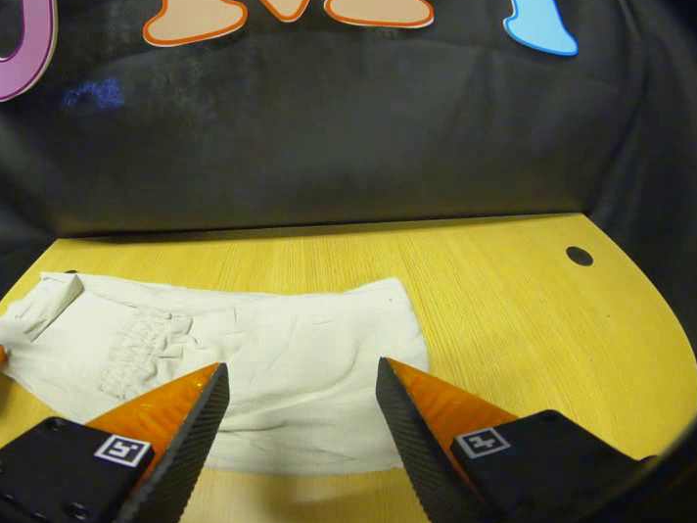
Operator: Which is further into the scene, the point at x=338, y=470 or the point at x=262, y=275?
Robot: the point at x=262, y=275
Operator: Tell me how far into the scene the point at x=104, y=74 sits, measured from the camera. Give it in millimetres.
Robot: 230 mm
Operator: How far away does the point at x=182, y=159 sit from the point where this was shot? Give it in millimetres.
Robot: 363 mm
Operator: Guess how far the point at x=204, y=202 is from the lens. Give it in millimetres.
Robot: 425 mm
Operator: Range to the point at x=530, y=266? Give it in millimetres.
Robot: 438 mm
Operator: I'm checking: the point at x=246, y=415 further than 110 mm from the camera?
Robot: yep
